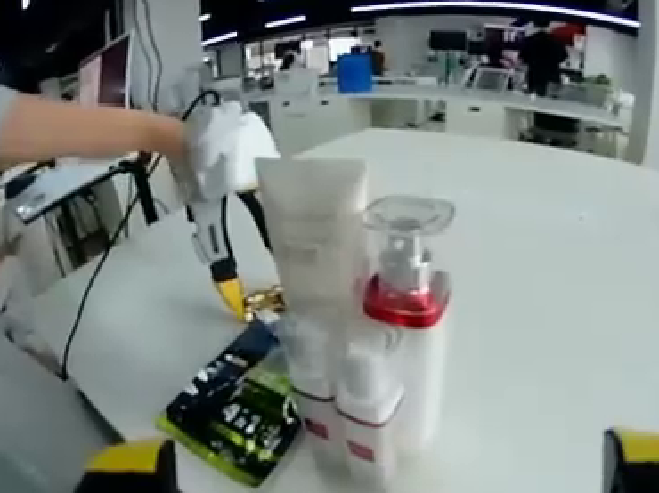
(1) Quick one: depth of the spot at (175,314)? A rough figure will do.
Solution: Estimated at 39 centimetres.
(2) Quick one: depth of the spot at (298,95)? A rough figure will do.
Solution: Estimated at 291 centimetres.
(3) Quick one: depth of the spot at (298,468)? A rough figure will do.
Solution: Estimated at 22 centimetres.
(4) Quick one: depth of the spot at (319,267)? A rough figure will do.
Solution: Estimated at 18 centimetres.
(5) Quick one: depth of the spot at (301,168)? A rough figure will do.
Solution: Estimated at 17 centimetres.
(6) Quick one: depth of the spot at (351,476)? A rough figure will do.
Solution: Estimated at 20 centimetres.
